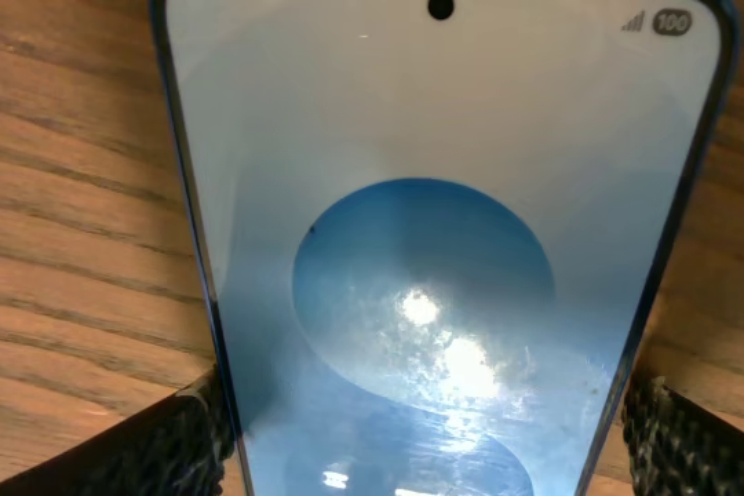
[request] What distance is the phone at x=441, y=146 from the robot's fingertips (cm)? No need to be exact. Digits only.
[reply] 6
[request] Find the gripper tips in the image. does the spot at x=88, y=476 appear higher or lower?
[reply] lower
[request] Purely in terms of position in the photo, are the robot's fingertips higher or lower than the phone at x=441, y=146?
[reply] lower
